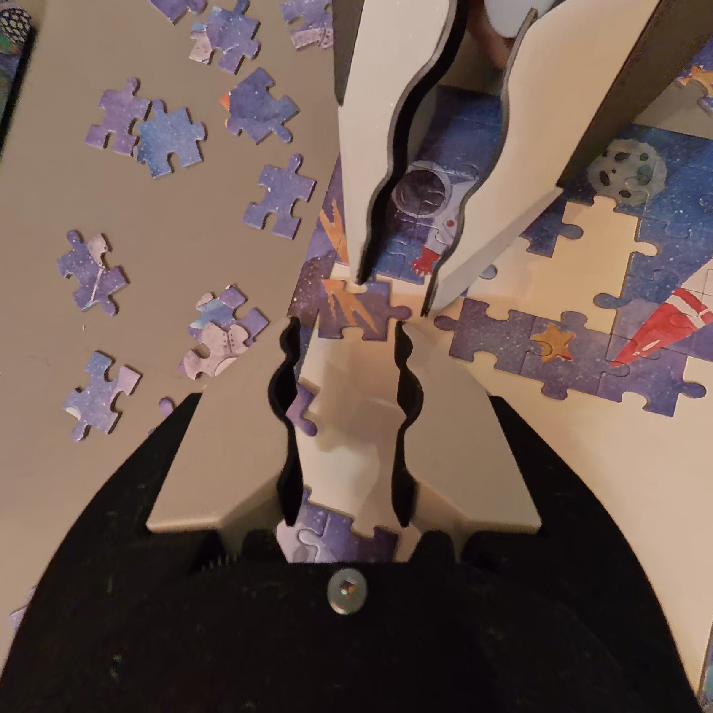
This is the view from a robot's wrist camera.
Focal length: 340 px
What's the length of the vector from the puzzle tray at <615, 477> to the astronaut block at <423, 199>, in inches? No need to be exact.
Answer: 6 in
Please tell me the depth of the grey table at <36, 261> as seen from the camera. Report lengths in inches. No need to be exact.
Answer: 7 in
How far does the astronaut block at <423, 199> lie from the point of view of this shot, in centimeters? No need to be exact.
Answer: 16 cm
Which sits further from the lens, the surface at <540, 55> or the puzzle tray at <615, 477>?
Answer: The puzzle tray at <615, 477>
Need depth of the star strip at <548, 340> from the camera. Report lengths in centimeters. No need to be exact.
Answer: 15 cm
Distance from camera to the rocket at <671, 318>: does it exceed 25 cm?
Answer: No
